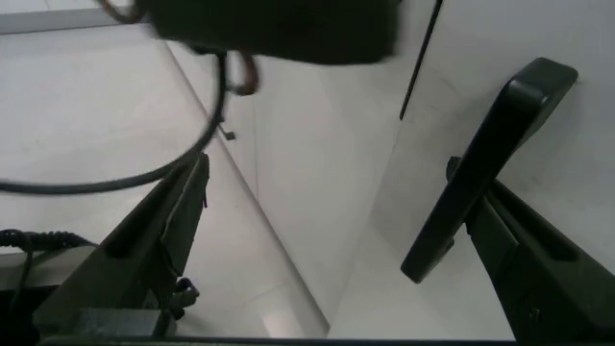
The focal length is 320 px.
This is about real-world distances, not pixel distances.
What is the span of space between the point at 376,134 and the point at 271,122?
1.027 feet

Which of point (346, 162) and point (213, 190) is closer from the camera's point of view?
point (346, 162)

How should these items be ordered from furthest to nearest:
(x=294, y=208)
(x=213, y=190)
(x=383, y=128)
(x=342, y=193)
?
(x=213, y=190) > (x=294, y=208) > (x=342, y=193) > (x=383, y=128)

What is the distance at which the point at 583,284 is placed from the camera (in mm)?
70

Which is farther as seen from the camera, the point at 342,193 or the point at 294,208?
the point at 294,208

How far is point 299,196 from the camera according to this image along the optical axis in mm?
587

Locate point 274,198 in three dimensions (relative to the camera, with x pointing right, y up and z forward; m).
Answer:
(-0.072, -0.065, 0.749)

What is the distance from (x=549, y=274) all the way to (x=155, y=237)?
0.097m

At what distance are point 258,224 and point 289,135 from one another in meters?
0.426

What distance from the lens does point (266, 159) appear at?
704 millimetres

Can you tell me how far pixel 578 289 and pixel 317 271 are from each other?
23.47 inches

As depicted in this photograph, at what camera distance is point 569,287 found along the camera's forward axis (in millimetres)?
69

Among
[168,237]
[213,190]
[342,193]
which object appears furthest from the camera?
[213,190]

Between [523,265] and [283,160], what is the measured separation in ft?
1.747

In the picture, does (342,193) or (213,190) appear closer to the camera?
(342,193)

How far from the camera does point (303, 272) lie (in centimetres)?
73.1

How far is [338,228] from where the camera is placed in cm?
48.2

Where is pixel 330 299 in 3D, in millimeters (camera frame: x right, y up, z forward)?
(50, -255, 623)

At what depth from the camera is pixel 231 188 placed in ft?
3.231

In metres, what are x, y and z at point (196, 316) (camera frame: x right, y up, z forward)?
(-0.244, -0.330, 0.709)

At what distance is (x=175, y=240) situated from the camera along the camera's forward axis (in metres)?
0.091

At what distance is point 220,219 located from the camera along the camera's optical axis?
2.955 feet

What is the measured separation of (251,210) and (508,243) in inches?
34.34
